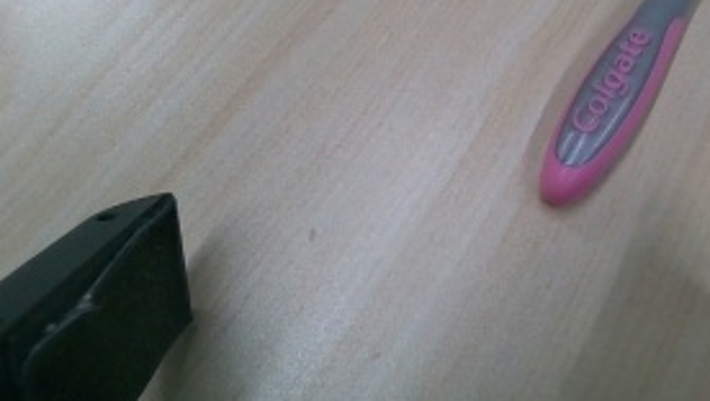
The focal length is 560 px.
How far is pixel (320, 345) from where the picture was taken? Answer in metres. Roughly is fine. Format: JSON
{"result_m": 0.10}
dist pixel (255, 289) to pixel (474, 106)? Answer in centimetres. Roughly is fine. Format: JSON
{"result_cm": 6}
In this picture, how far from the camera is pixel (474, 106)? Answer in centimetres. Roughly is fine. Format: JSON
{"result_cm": 12}
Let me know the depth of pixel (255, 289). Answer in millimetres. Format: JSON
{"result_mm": 106}
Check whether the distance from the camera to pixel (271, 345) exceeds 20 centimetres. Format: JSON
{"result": false}
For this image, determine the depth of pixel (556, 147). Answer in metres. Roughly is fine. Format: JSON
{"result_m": 0.11}
